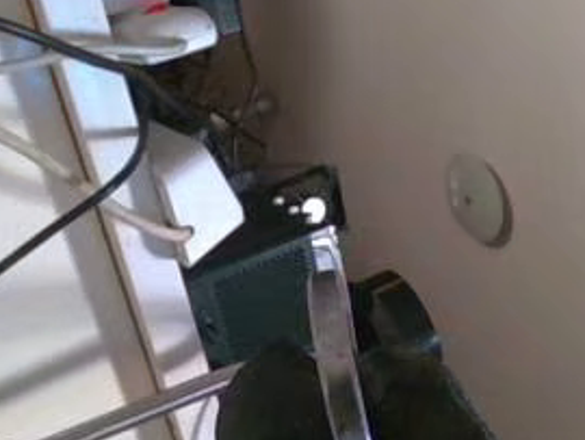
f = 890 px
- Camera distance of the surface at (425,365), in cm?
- Around 8.4 centimeters.
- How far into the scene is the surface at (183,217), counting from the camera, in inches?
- Around 21.9 inches.
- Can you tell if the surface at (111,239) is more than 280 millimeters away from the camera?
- Yep.
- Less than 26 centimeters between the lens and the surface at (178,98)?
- Nope.
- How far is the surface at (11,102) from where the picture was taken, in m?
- Around 0.539 meters.
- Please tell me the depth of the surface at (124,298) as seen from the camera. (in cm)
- Around 62.1 centimeters.
